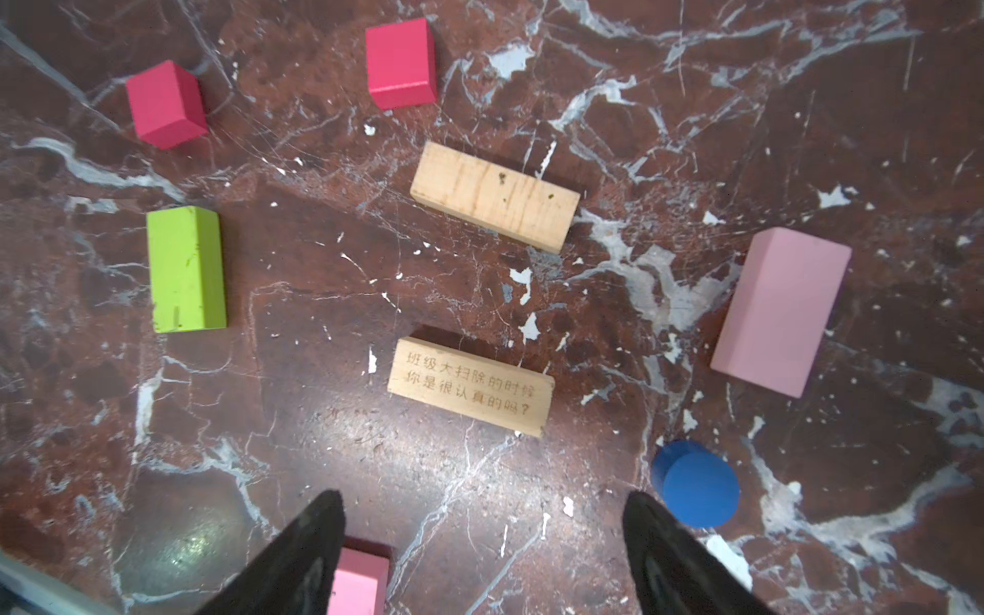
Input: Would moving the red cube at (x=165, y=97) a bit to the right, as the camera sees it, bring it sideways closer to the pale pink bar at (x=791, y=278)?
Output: yes
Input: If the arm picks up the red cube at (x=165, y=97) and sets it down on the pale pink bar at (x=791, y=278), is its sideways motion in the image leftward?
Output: no
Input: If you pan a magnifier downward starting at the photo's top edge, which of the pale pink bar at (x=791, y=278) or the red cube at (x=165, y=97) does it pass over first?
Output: the red cube
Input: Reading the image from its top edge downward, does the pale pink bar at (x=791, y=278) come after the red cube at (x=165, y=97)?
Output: yes
